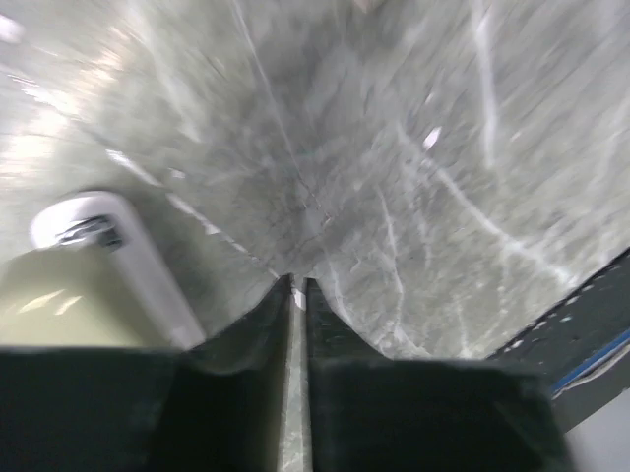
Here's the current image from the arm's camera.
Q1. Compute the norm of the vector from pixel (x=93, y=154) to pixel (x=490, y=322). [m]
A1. 0.202

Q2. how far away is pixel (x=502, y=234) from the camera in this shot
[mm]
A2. 181

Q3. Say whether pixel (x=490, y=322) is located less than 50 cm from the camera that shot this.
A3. yes

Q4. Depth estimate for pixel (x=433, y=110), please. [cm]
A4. 14.5

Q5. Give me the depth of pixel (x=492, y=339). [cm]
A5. 21.6

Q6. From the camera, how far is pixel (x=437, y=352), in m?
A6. 0.210

